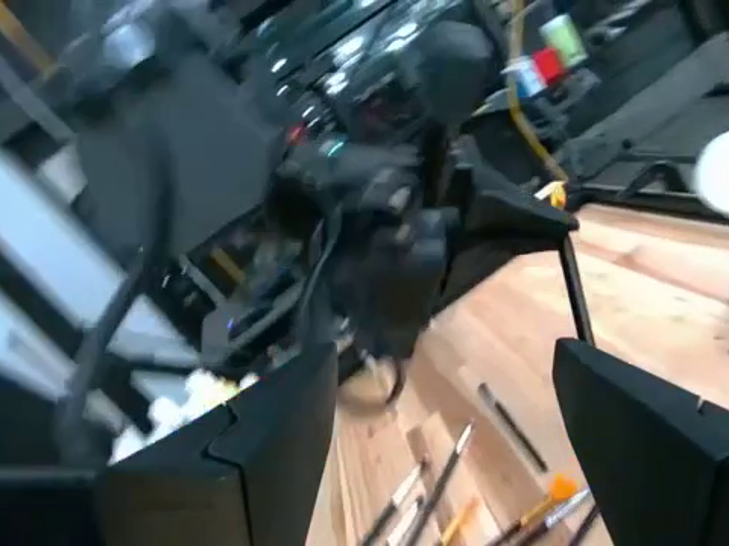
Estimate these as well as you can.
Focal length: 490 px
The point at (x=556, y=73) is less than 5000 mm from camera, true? Yes
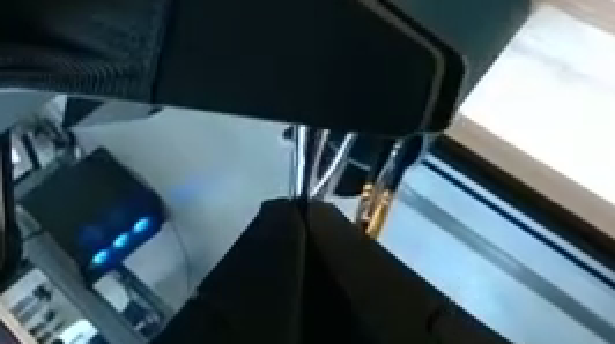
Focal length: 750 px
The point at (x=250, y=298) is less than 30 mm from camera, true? No
